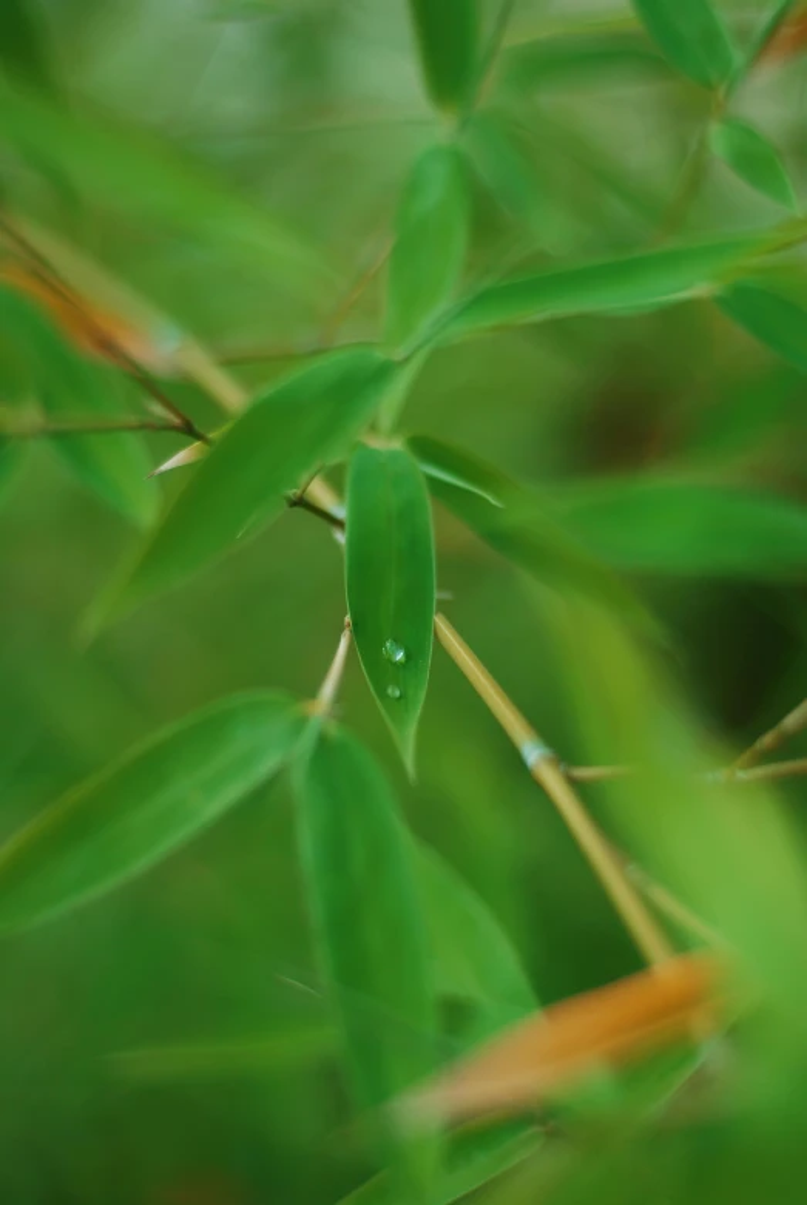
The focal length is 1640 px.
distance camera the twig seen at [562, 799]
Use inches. 10
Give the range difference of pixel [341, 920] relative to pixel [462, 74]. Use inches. -2
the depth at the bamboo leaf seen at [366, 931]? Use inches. 9
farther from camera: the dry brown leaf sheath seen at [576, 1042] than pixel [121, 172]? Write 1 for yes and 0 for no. 0
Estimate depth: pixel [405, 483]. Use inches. 10
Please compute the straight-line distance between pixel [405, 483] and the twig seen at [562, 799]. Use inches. 2
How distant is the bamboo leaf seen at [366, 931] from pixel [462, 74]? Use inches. 6
